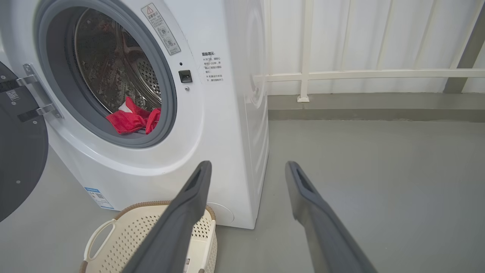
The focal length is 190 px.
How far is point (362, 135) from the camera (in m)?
0.794
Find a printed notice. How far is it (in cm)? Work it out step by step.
Pixel: (213, 63)
Endpoints: (212, 51), (212, 82)
Span in the image = 82 - 51 = 31 px
Physical span: about 4.5 cm
Depth = focal length * physical span / span in the image = 190 * 4.5 / 31 = 27.6 cm
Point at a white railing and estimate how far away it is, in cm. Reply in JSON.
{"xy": [351, 74], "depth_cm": 87.8}
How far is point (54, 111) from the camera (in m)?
0.432
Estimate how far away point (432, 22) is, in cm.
71.0
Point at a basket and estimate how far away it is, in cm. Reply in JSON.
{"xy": [137, 218], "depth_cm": 49.0}
